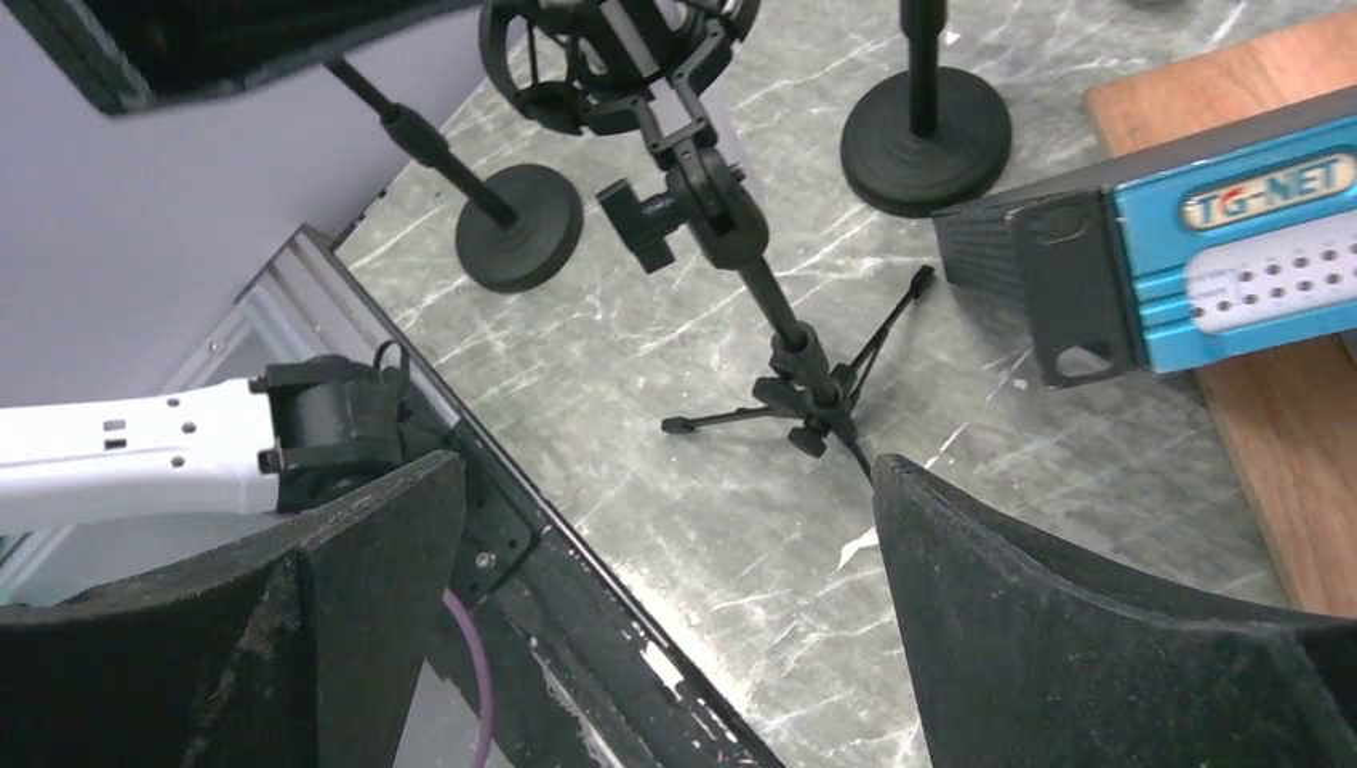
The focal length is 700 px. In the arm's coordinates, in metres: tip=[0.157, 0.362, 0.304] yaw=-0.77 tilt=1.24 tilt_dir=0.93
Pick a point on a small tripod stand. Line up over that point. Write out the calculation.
Small tripod stand: at (680, 208)
Spot straight below the gripper: (849, 571)
Error right in the image: about 0.000 m
Error up in the image: about 0.071 m
Image right, in the arm's axes = (cos(yaw), sin(yaw)) = (cos(-0.77), sin(-0.77)) = (0.718, -0.696)
Image up, in the arm's axes = (-sin(yaw), cos(yaw)) = (0.696, 0.718)
Move = error right * image right + error up * image up = 0.000 * (0.718, -0.696) + 0.071 * (0.696, 0.718) = (0.049, 0.051) m
Target = tip + move = (0.157, 0.362) + (0.049, 0.051) = (0.206, 0.413) m
Length of the move = sqrt(0.049^2 + 0.051^2) = 0.071 m
Lined up already (within 0.02 m)? 0.071 >= 0.02, so no
